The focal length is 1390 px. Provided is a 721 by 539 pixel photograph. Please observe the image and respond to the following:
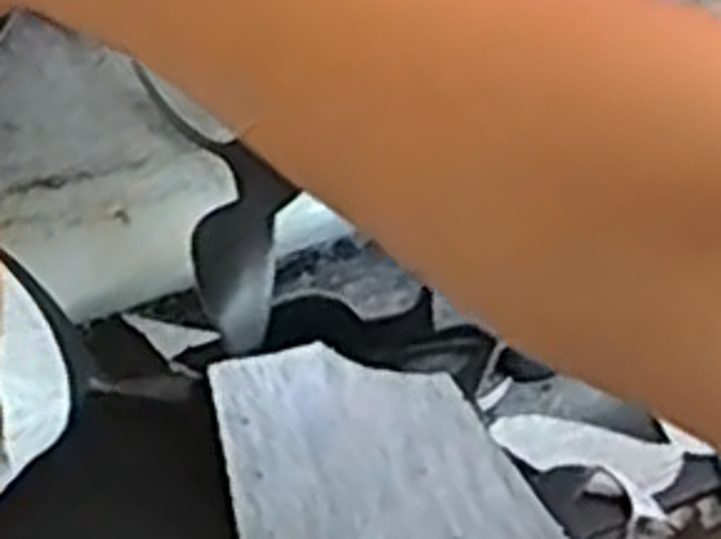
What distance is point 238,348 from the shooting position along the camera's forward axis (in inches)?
18.65

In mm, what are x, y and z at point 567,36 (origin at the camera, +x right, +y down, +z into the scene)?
(46, -52, 322)

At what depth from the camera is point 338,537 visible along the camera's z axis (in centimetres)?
46.1

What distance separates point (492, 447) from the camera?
47.2cm

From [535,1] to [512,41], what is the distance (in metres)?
0.013

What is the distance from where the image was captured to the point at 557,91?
319 millimetres

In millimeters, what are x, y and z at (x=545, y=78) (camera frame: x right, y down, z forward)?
(41, -43, 320)

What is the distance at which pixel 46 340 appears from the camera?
448mm

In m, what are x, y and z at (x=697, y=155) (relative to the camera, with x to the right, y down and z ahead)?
(0.073, -0.024, 0.309)

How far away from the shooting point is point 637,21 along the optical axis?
0.326 m

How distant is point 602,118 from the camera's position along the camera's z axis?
0.316 metres

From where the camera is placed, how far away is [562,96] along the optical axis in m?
0.319

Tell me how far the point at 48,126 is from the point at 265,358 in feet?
0.364

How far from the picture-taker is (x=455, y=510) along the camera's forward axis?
46.7 centimetres
